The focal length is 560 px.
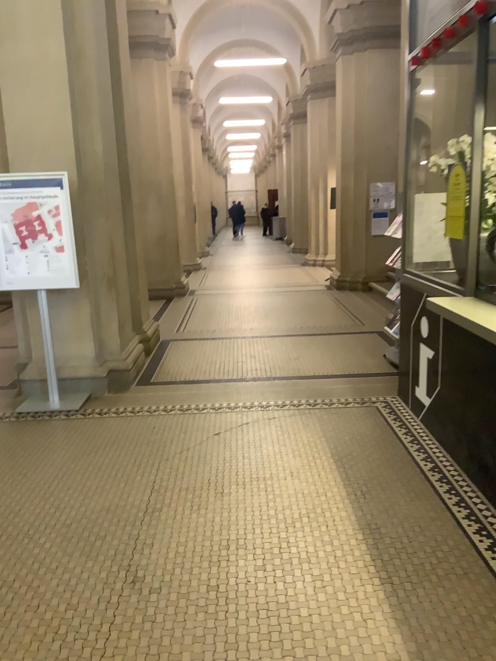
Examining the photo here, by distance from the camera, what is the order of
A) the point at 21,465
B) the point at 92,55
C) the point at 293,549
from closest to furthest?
the point at 293,549
the point at 21,465
the point at 92,55

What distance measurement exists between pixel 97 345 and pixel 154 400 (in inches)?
33.1

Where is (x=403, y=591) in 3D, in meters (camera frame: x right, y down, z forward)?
(0.62, 1.03, 2.22)

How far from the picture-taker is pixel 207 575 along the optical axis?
2.36 meters

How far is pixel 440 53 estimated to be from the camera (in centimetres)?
326

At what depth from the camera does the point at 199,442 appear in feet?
12.2

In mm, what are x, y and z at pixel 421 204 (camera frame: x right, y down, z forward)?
(1272, -923, 4069)

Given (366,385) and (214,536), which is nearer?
(214,536)

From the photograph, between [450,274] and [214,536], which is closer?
[214,536]

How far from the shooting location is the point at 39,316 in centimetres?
437

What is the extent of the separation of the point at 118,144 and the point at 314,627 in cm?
395

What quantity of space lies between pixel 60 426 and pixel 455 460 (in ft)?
8.83

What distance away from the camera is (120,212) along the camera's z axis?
15.9ft

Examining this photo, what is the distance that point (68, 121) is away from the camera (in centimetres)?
435

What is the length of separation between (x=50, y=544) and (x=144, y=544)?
0.45m

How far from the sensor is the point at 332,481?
123 inches

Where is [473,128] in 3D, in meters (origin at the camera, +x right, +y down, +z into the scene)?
(1.17, -1.05, 2.87)

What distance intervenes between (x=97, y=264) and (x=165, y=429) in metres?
1.65

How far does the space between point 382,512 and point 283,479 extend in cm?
62

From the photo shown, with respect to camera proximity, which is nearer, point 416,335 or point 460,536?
point 460,536

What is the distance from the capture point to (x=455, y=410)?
3263 mm

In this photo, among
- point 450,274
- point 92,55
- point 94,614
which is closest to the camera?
point 94,614

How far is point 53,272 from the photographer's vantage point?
4.26 meters
